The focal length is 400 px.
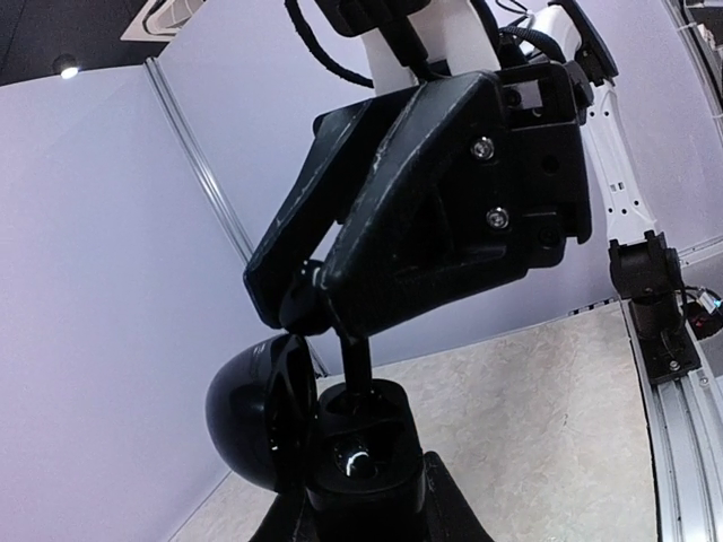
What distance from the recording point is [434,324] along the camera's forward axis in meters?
0.829

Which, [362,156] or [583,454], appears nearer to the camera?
[362,156]

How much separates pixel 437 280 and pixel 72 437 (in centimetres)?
70.8

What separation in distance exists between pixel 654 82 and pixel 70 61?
2.821m

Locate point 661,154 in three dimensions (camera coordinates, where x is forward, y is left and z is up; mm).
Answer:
(513, -496, 196)

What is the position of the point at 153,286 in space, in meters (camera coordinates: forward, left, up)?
(0.737, 0.426, -0.029)

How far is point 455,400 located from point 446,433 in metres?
0.074

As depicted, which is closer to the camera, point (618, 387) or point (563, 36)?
point (563, 36)

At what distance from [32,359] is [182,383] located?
30.6cm

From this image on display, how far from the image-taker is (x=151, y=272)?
2.439 feet

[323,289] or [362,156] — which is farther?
[362,156]

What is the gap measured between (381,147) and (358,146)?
20 mm

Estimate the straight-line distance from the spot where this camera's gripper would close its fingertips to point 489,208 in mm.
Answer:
81

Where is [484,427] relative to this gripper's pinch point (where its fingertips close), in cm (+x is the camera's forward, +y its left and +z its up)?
(39.3, -16.0, -15.6)

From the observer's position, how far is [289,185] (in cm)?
84.8

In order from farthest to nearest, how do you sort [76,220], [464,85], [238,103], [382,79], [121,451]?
1. [238,103]
2. [76,220]
3. [121,451]
4. [382,79]
5. [464,85]

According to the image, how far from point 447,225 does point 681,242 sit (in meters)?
0.690

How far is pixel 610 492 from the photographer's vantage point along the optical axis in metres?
0.286

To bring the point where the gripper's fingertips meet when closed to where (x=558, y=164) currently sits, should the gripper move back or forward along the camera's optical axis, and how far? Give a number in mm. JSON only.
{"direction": "forward", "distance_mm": 21}

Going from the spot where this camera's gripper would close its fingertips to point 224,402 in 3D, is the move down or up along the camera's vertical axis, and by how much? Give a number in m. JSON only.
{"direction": "up", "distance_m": 0.027}

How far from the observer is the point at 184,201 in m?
0.861

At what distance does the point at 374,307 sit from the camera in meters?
0.082

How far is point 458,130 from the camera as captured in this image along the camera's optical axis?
95 millimetres

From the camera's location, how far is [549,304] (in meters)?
0.705

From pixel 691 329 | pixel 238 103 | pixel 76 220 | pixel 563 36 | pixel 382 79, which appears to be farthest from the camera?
pixel 238 103

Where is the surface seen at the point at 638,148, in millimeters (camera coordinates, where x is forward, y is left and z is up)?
(530, -458, 205)

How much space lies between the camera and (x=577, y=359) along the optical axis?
0.501 meters
